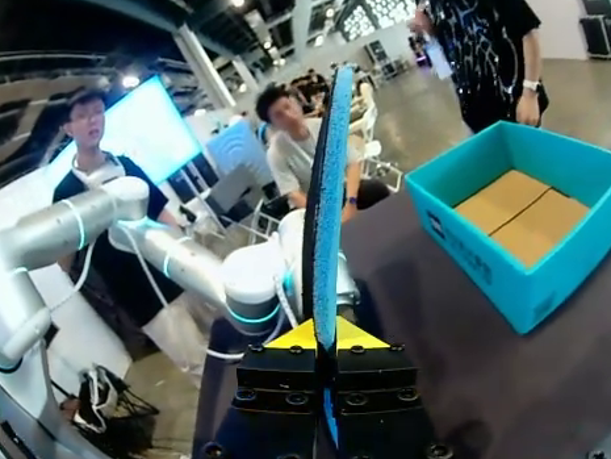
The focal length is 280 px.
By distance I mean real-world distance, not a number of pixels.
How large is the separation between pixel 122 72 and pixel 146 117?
547.5cm

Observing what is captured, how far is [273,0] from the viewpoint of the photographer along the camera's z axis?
502.9cm

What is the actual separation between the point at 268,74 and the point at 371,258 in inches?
276.11

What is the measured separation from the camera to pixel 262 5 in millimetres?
5147

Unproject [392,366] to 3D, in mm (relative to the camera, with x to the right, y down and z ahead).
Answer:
(26, 43, 76)

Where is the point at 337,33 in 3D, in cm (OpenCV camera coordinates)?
(70.9, -500.8, 577.0)

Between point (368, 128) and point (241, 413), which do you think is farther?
point (368, 128)

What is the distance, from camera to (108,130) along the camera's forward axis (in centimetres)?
137.6

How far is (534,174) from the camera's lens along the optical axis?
46.3cm

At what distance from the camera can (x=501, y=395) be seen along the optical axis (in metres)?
0.24

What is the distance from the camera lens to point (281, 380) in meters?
0.08

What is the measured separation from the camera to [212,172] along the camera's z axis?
3990mm

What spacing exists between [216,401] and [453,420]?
0.48 metres

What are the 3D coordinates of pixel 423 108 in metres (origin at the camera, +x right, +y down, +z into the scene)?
(1.933, -2.000, 3.961)

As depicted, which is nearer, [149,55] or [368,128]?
[368,128]

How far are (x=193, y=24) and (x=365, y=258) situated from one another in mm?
6832

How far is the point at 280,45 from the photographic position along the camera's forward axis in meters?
6.01

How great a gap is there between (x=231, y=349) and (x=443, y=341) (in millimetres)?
494

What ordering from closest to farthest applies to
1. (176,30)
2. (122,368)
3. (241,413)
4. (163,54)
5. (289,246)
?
(241,413), (289,246), (122,368), (176,30), (163,54)

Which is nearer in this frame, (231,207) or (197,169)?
(231,207)

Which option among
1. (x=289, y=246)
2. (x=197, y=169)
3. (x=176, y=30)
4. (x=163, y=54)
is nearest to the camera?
(x=289, y=246)

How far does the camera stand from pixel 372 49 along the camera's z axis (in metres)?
5.78

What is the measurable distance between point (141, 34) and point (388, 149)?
563.7cm
